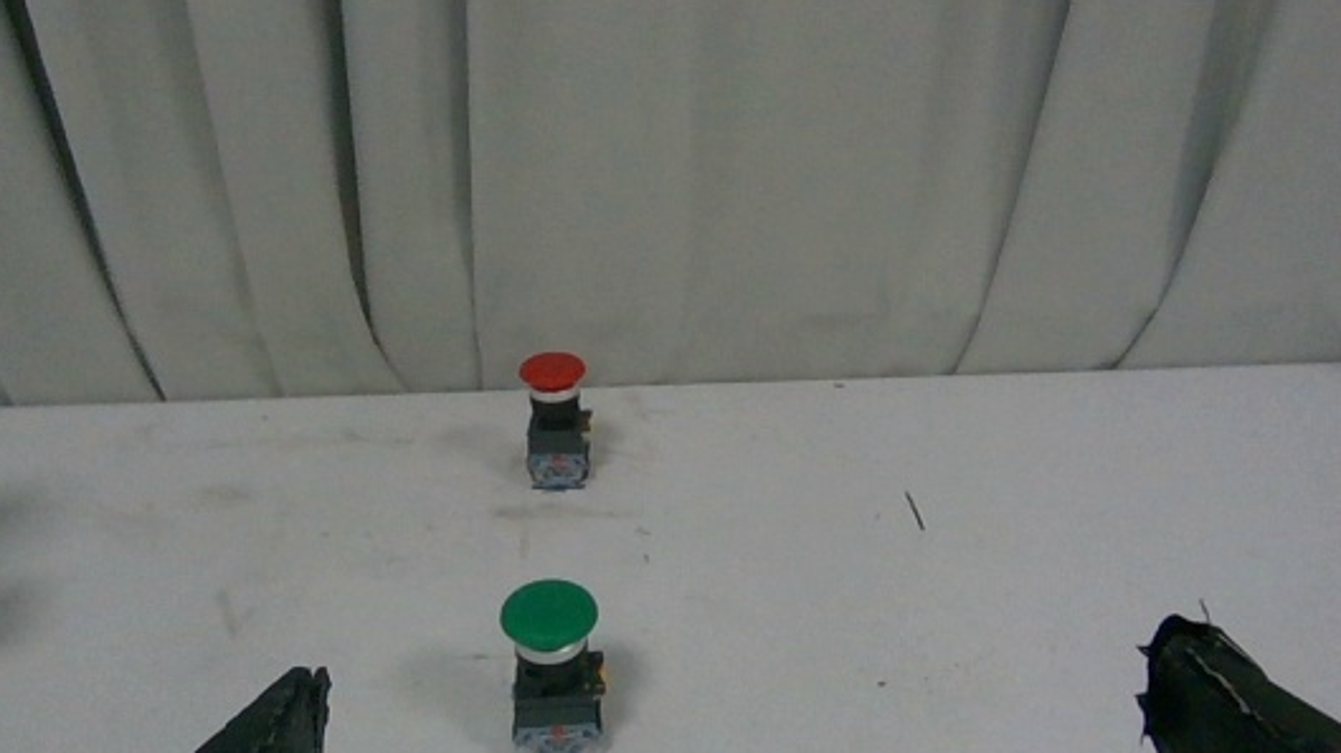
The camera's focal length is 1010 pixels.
(1) In the robot's view, is the green button seen at (548, 612) wider than 8.1 centimeters? Answer yes or no.
Solution: no
(2) Measured from the camera, is the red-capped button seen at (548, 371) farther or closer than the green button seen at (548, 612)?
Solution: farther
